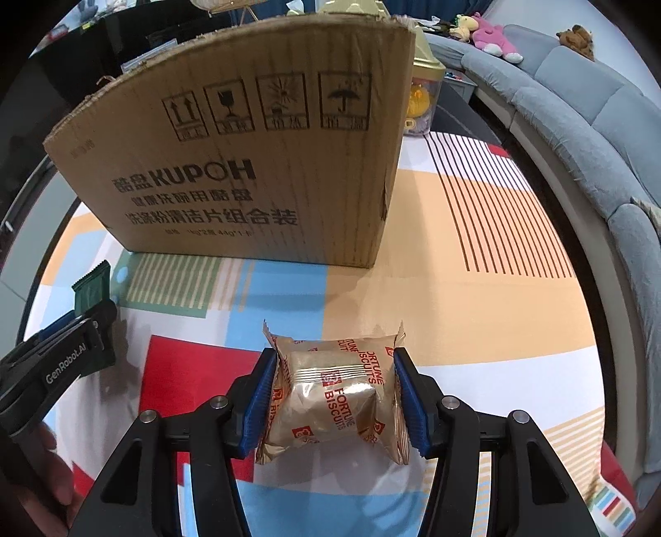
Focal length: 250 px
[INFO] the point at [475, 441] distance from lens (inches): 2.1
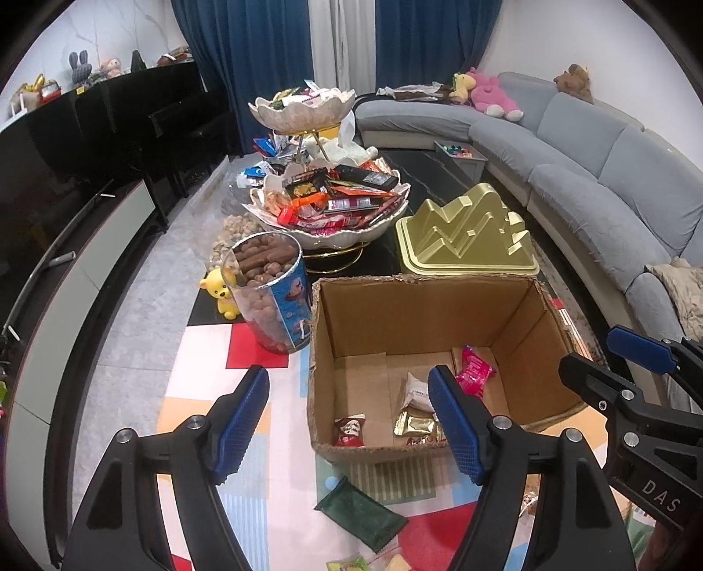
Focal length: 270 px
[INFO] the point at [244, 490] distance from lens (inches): 9.6
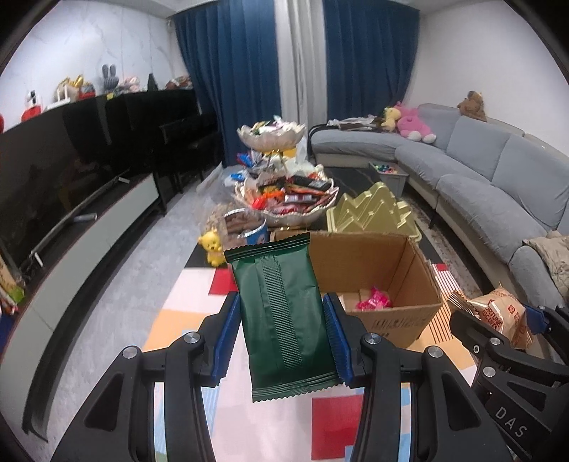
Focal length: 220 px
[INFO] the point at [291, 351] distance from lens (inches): 4.1
